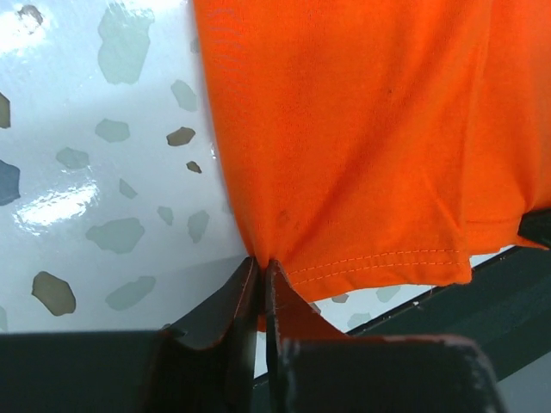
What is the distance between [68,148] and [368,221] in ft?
0.401

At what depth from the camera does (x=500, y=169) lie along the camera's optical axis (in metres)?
0.172

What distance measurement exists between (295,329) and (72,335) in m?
0.049

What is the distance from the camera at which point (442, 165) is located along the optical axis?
158 mm

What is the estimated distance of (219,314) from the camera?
0.278 ft

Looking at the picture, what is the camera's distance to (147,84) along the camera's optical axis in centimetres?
11.4

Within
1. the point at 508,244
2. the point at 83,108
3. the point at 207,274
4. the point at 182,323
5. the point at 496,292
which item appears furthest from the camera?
the point at 496,292

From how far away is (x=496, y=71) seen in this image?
0.494ft

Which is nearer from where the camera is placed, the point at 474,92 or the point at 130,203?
the point at 130,203

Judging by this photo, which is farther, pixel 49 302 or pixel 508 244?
pixel 508 244

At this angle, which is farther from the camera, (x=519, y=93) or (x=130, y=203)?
(x=519, y=93)

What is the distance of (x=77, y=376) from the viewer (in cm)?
3.1

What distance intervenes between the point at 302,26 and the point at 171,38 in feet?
0.151

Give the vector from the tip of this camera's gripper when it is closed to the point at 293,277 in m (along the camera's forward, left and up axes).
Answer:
(0.005, -0.014, -0.007)

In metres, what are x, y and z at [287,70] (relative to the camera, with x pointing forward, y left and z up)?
(0.124, -0.002, 0.052)

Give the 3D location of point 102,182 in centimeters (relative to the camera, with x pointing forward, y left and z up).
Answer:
(12.0, 6.4, 1.0)

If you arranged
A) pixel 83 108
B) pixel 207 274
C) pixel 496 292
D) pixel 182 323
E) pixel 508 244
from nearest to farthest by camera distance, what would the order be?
pixel 182 323
pixel 83 108
pixel 207 274
pixel 508 244
pixel 496 292

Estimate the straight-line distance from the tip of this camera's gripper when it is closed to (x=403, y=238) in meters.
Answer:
0.071

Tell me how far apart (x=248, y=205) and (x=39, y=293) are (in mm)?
86

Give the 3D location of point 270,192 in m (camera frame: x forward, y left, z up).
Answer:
(0.136, 0.004, 0.007)

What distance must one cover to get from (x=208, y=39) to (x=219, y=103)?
2.1 centimetres

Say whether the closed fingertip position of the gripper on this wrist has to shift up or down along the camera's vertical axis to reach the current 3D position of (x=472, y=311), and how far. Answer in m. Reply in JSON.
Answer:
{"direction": "down", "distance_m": 0.042}

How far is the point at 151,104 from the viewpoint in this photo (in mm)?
116

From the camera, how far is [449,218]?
0.164 meters

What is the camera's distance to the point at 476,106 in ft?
0.507

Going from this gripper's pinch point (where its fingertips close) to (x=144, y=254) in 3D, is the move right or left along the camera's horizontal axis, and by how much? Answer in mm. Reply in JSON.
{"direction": "left", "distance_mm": 47}

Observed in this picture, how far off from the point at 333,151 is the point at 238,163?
1.61 inches
